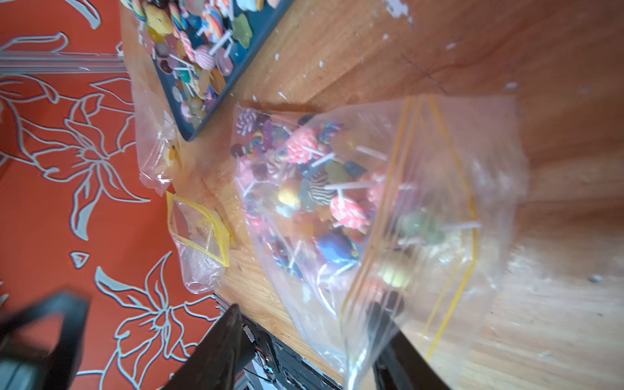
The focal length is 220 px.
- Pixel column 316, row 138 to pixel column 54, row 165, how far, in m?
- 0.794 m
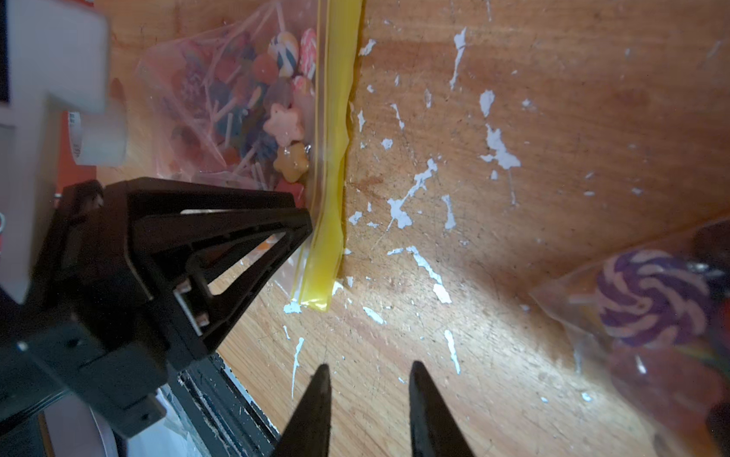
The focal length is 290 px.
- Pixel column 249, row 244 to pixel column 440, row 198, how far, in m?
- 0.107 m
